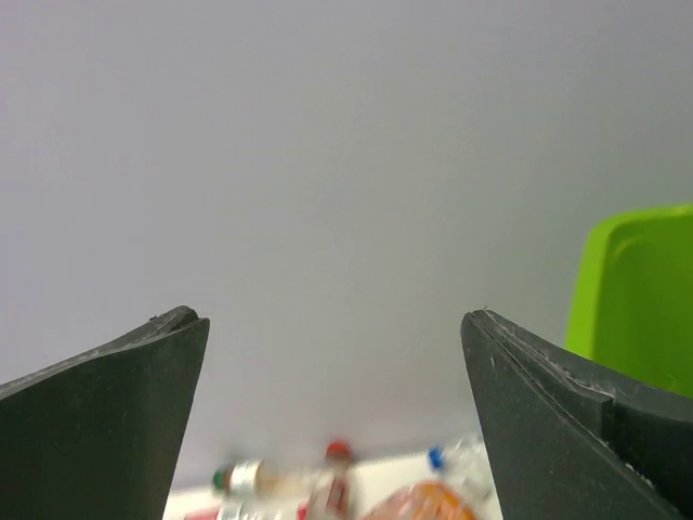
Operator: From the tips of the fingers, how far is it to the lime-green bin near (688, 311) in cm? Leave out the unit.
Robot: 44.1
